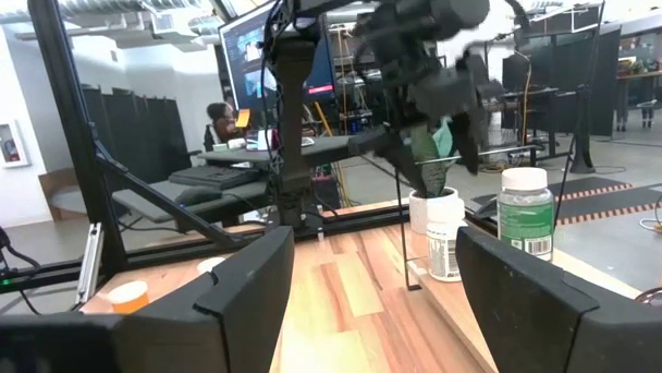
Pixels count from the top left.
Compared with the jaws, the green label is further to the right in the image.
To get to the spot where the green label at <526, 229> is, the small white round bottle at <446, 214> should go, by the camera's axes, 83mm to the right, 15mm down and 19mm back.
